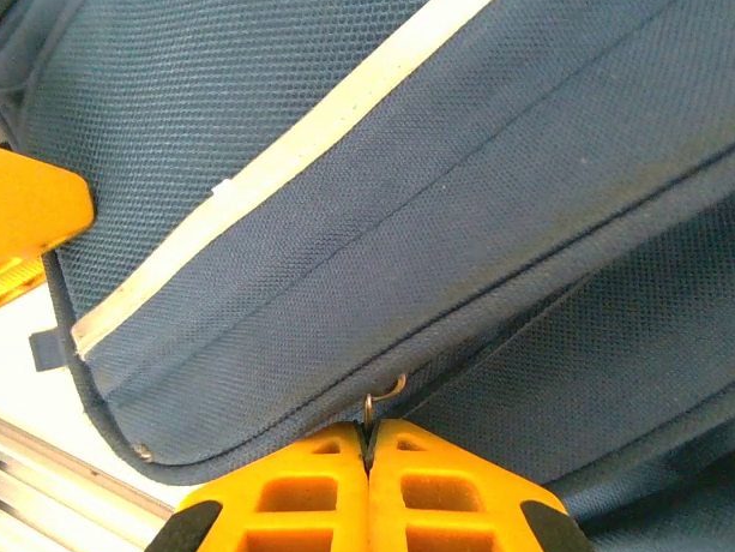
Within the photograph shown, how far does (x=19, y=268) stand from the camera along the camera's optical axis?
5.46 inches

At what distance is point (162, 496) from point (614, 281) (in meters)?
0.277

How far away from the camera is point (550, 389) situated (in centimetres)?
10.8

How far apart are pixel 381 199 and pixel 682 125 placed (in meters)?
0.056

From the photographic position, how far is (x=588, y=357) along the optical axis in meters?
0.106

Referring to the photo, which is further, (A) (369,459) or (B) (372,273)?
(B) (372,273)

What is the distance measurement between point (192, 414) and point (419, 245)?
7.1 cm

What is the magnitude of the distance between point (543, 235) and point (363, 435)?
0.049 meters

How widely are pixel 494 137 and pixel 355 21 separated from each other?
4.5cm

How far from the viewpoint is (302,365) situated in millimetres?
105

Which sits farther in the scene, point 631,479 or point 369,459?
point 631,479

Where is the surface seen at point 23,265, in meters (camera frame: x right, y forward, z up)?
(-0.102, 0.139, 0.003)

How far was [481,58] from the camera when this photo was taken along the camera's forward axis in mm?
94

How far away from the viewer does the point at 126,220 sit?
13.1 cm

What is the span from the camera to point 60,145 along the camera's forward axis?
0.148 m

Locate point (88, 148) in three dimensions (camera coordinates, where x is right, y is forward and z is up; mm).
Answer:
(-85, 142, 39)

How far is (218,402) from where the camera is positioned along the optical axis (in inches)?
4.50

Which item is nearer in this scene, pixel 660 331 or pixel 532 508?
pixel 532 508

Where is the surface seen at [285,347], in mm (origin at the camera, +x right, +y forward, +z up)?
(-19, 108, -16)

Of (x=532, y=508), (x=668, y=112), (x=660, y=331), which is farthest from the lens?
(x=660, y=331)

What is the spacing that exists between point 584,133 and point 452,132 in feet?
0.082

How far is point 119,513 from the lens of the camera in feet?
0.952

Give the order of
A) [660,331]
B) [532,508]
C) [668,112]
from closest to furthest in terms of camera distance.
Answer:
1. [532,508]
2. [668,112]
3. [660,331]
